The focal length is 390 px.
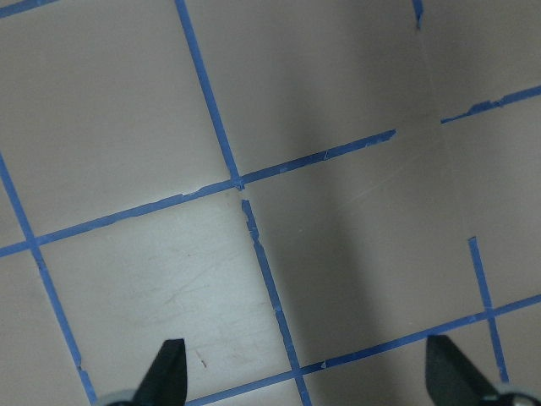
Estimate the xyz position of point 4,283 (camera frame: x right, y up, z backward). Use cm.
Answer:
(-30.3, -8.9, -44.1)

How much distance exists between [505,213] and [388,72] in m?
0.214

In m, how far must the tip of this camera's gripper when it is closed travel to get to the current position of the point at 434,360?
0.050

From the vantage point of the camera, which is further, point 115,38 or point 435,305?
point 435,305

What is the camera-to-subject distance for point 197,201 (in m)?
0.438

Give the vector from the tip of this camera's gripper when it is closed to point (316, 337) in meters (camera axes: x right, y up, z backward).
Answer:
(0.039, -0.099, -0.303)

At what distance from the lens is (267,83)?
426mm

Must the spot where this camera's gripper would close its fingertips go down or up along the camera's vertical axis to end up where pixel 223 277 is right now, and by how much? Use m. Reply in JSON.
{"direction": "down", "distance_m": 0.026}

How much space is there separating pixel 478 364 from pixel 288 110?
381 mm

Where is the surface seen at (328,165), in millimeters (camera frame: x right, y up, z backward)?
(62, 44, -439)

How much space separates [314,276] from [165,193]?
194 millimetres

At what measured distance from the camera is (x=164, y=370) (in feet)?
0.400

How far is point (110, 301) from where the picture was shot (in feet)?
1.472

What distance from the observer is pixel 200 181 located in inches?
17.16

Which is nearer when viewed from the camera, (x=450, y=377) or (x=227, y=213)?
(x=450, y=377)

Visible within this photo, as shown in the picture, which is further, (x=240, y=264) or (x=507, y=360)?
(x=507, y=360)

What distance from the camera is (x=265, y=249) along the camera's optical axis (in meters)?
0.448

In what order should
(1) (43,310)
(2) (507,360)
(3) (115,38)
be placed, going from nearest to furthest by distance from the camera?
(3) (115,38), (1) (43,310), (2) (507,360)

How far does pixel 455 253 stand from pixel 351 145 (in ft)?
0.579

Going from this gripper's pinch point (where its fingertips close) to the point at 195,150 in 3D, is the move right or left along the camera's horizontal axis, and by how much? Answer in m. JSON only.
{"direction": "left", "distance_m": 0.097}

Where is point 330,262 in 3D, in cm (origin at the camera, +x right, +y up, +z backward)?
(6.6, -6.7, -45.3)

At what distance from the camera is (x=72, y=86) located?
16.44 inches

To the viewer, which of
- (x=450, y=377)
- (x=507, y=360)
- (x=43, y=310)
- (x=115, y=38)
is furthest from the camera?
(x=507, y=360)

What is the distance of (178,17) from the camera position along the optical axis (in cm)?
41.3

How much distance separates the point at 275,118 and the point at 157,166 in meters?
0.139

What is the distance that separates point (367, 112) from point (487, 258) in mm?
224

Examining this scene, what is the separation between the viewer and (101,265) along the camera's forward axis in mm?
443
